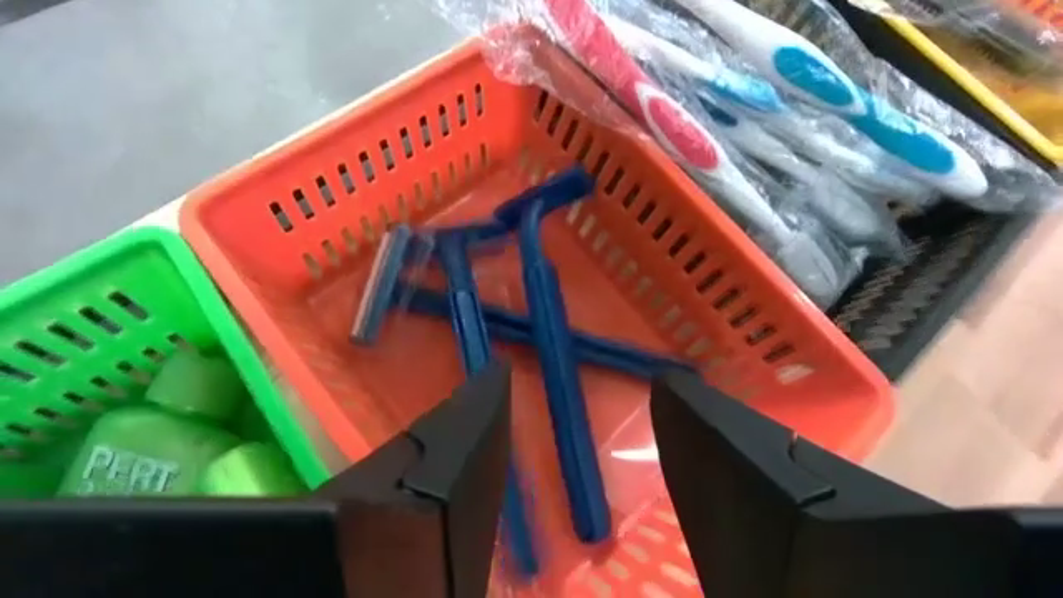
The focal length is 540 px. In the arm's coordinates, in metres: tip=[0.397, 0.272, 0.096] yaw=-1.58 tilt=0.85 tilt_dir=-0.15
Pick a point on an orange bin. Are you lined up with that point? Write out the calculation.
Orange bin: at (749, 359)
Spot straight below the gripper: (532, 467)
Error right in the image ≈ 0.062 m
Error up in the image ≈ 0.028 m
Image right, in the arm's axes = (cos(yaw), sin(yaw)) = (cos(-1.58), sin(-1.58)) = (-0.009, -1.000)
Image up, in the arm's axes = (-sin(yaw), cos(yaw)) = (1.000, -0.009)
Move = error right · image right + error up · image up = 0.062 · (-0.009, -1.000) + 0.028 · (1.000, -0.009) = (0.027, -0.062) m
Target = tip + move = (0.397, 0.272) + (0.027, -0.062) = (0.424, 0.210) m
Length of the move = √(0.027² + (-0.062)²) = 0.068 m
Lined up (within 0.02 m)? 0.068 ≥ 0.02, so no
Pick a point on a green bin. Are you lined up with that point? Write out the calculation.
Green bin: at (100, 316)
Spot straight below the gripper: (532, 467)
Error right in the image ≈ -0.113 m
Error up in the image ≈ 0.023 m
Image right, in the arm's axes = (cos(yaw), sin(yaw)) = (cos(-1.58), sin(-1.58)) = (-0.009, -1.000)
Image up, in the arm's axes = (-sin(yaw), cos(yaw)) = (1.000, -0.009)
Move = error right · image right + error up · image up = -0.113 · (-0.009, -1.000) + 0.023 · (1.000, -0.009) = (0.024, 0.113) m
Target = tip + move = (0.397, 0.272) + (0.024, 0.113) = (0.421, 0.385) m
Length of the move = √(0.024² + 0.113²) = 0.116 m
Lined up (within 0.02 m)? 0.116 ≥ 0.02, so no
